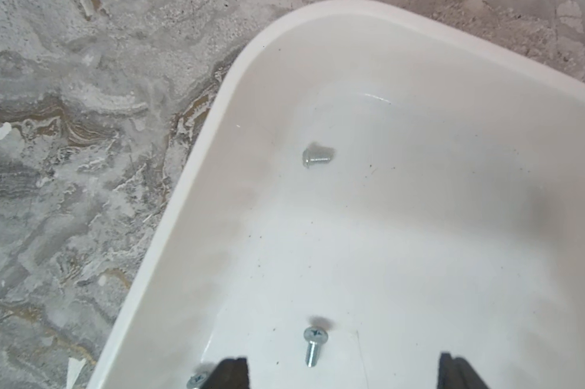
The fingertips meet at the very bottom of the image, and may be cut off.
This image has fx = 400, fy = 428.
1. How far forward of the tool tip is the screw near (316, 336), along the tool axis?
7.2 centimeters
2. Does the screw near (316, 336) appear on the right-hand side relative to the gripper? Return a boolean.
False
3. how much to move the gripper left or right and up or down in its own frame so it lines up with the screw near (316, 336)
Left by 1.6 centimeters / down by 7.3 centimeters
